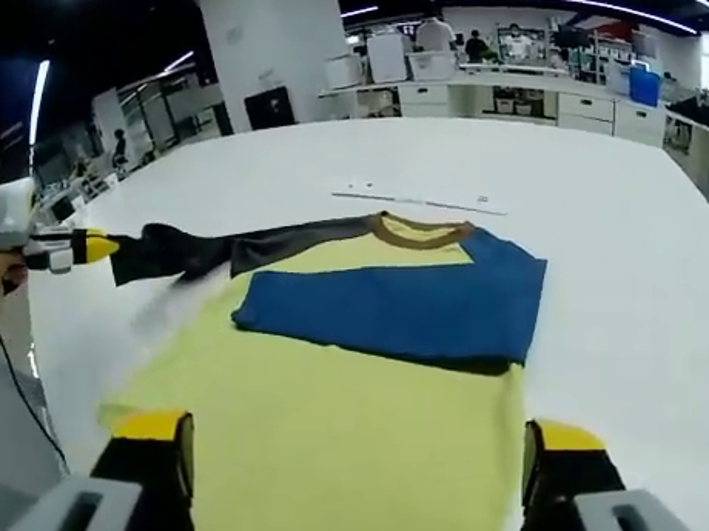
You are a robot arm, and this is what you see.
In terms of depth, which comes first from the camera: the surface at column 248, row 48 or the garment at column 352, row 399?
the garment at column 352, row 399
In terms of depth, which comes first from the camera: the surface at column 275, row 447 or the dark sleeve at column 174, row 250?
the surface at column 275, row 447
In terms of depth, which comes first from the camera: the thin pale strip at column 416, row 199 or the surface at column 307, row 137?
the thin pale strip at column 416, row 199
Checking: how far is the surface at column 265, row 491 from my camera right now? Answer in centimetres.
17.9 cm
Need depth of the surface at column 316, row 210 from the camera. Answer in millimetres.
527 mm
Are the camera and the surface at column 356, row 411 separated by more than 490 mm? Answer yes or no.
no
